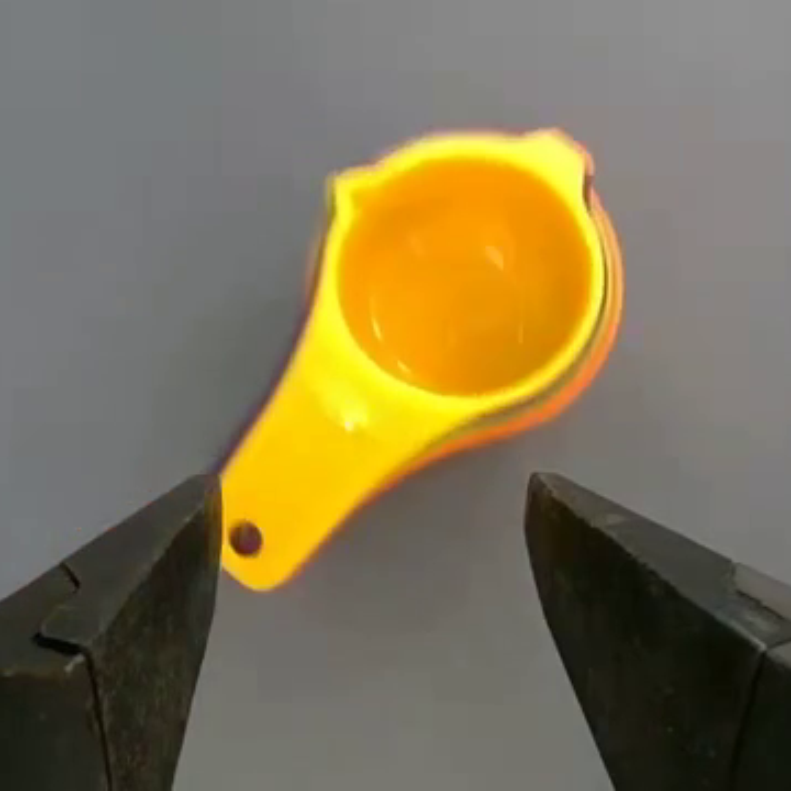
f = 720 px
**Question:** Please report the up or down distance, in the wrist camera image, between the gripper's pointing line and the yellow cup at pixel (471, 277).
**Answer:** 1.7 cm up.

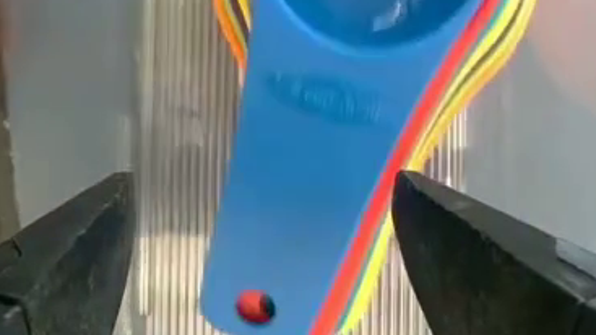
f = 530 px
**Question:** Please report the up or down distance, in the wrist camera image, between the gripper's pointing line and the basket at pixel (174, 15).
**Answer:** 2.1 cm up.

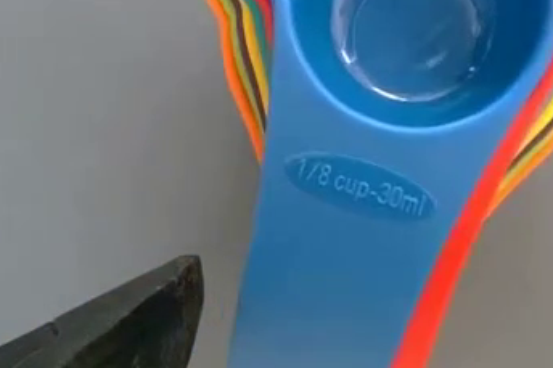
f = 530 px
**Question:** Please report the up or down distance, in the wrist camera image, between the gripper's pointing line and the measuring cups at pixel (399, 53).
**Answer:** 4.5 cm up.

